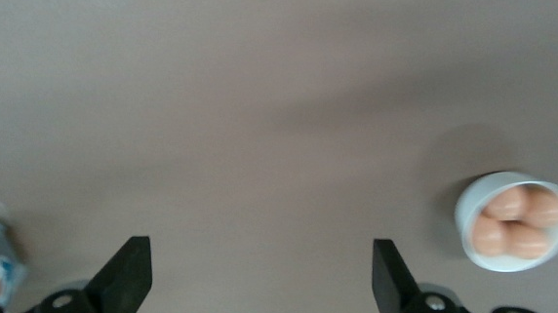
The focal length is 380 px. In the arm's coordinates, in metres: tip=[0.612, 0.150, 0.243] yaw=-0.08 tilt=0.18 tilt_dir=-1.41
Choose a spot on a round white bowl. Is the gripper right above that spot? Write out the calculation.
Round white bowl: pixel (515, 221)
Where the gripper would land: (267, 99)
Offset right in the image ≈ 0.278 m
Offset up in the image ≈ -0.143 m
Image right, in the arm's axes = (cos(yaw), sin(yaw)) = (cos(-0.08), sin(-0.08)) = (0.997, -0.080)
Image up, in the arm's axes = (-sin(yaw), cos(yaw)) = (0.080, 0.997)
Move = offset right × image right + offset up × image up = 0.278 × (0.997, -0.080) + (-0.143) × (0.080, 0.997) = (0.266, -0.165) m
New position = tip + move = (0.612, 0.150) + (0.266, -0.165) = (0.878, -0.015) m
Length of the move = √(0.266² + (-0.165)²) = 0.313 m
Lined up (within 0.02 m)? 0.313 ≥ 0.02, so no
